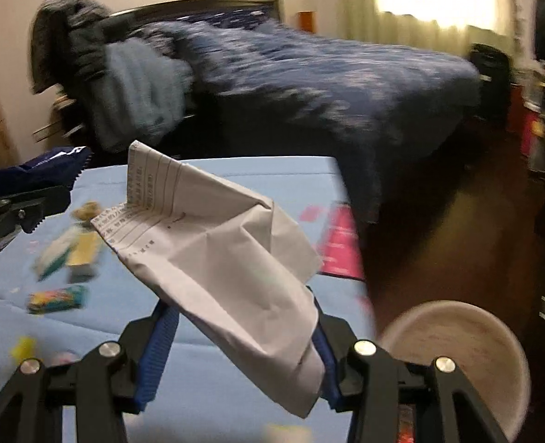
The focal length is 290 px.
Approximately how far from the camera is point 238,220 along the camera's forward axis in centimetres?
10.6

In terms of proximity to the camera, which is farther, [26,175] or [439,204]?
[439,204]

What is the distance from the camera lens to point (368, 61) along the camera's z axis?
752 mm

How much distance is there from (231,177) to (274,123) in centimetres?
36.6

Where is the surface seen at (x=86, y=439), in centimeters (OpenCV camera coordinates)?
(-3.6, 4.5, 3.6)

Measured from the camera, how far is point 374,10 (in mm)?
2401

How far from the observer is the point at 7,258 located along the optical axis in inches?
11.06

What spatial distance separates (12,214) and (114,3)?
2430 millimetres

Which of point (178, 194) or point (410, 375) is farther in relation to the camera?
point (178, 194)

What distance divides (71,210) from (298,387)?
43.9cm

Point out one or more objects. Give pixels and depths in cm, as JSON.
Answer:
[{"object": "counter", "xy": [191, 423], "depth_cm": 15.3}, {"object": "bed", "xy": [330, 76], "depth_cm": 65.7}]

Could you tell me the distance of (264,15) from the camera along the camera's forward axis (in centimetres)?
211.9

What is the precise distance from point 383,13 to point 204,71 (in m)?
2.794

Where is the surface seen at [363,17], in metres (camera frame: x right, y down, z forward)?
(1.125, -2.324, 2.542)

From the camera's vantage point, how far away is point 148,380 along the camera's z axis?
2.58 inches

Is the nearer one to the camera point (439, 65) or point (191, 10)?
point (439, 65)

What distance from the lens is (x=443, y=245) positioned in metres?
0.940

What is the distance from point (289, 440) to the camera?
144 mm
